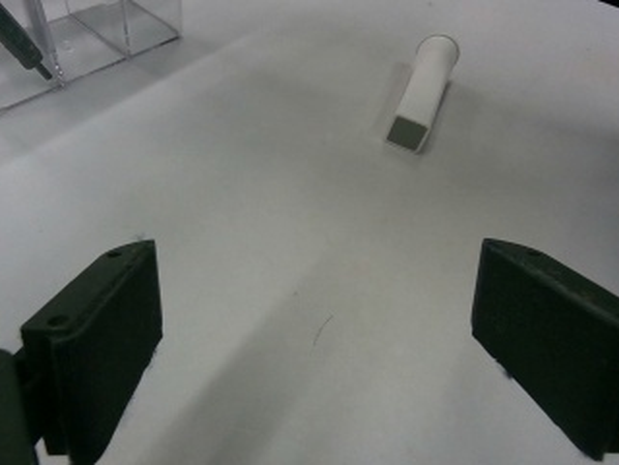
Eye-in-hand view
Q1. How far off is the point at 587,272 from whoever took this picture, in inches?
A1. 8.2 inches.

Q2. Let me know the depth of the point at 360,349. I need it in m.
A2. Roughly 0.159 meters from the viewpoint.

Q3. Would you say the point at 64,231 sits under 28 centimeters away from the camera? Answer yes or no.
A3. Yes.

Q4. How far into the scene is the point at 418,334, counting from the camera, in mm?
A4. Around 168 millimeters.

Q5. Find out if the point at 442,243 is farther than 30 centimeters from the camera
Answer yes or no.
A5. No.

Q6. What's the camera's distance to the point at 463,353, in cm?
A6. Somewhere near 16.7 centimeters.

